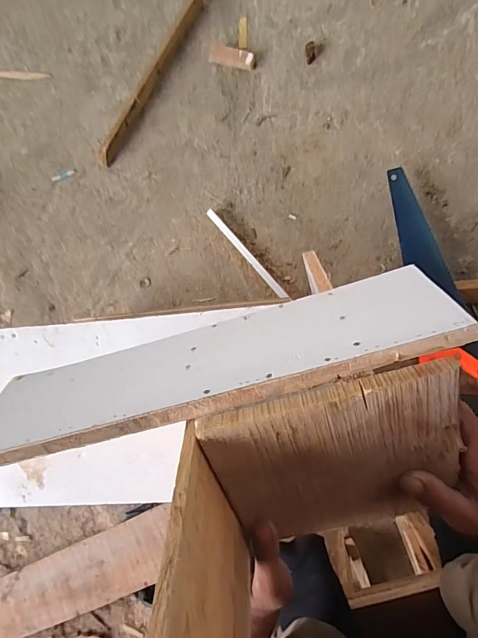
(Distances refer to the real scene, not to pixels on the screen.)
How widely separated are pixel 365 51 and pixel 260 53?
18.6 centimetres

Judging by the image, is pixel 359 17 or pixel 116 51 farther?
pixel 116 51

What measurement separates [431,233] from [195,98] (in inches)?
19.58

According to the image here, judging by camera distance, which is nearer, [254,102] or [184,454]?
[184,454]

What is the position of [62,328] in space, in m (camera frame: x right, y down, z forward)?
(-0.215, 0.014, 0.505)

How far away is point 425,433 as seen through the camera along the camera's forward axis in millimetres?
274

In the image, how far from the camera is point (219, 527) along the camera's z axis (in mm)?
274

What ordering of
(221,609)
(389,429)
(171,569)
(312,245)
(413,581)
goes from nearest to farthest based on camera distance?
(171,569)
(221,609)
(389,429)
(413,581)
(312,245)

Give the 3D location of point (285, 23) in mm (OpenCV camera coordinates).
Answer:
(86, -528, 773)

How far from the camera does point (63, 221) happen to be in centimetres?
82.3

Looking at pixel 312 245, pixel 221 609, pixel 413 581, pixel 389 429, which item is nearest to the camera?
pixel 221 609

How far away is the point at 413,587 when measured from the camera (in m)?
0.452

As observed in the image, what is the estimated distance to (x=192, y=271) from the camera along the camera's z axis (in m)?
0.763

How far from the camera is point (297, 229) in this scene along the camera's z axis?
28.66 inches

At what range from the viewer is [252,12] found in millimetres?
787

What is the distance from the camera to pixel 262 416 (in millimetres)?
267

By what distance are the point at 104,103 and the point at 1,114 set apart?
0.225 meters

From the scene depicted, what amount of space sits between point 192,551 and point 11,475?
15.11 inches

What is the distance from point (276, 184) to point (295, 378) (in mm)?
550

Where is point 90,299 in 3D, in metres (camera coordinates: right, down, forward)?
(-0.284, -0.035, 0.795)

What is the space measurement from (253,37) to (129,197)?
0.365 meters

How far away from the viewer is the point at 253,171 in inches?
29.81

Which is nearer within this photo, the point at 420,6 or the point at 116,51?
the point at 420,6
